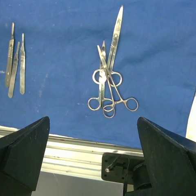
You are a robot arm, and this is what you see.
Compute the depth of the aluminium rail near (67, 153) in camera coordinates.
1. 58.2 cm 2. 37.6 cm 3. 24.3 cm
2.
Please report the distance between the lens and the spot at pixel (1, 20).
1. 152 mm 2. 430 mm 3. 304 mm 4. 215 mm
3.
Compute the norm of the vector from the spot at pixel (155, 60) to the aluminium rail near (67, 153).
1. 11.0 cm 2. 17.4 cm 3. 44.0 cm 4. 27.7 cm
4.
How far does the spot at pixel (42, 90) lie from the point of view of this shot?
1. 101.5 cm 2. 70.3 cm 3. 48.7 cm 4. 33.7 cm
4.
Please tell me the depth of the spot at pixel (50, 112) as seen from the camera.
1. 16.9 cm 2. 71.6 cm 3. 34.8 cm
3.
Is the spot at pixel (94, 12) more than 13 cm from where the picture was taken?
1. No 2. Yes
2.
